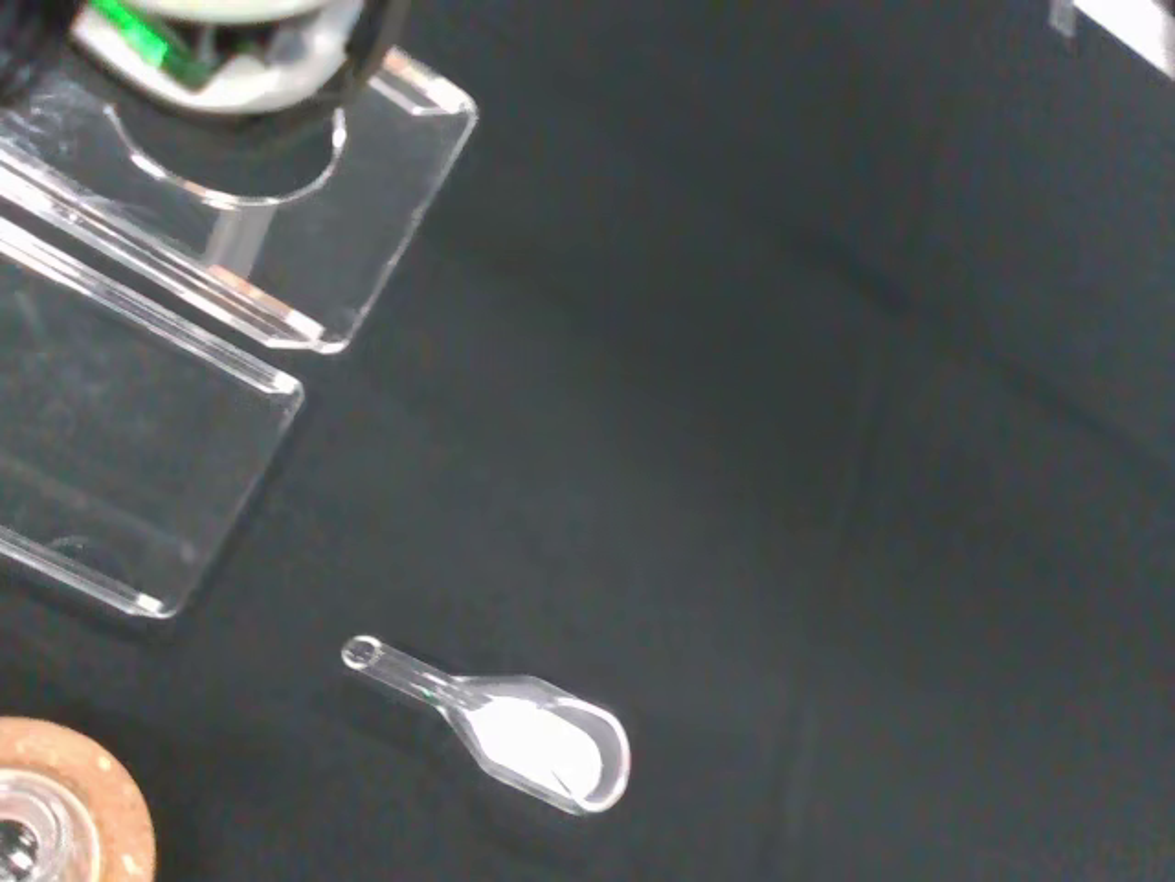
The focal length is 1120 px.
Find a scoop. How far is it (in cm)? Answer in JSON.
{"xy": [505, 730], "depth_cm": 38.4}
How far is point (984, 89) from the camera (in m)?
0.673
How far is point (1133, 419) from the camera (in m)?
0.620
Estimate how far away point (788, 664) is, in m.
0.455
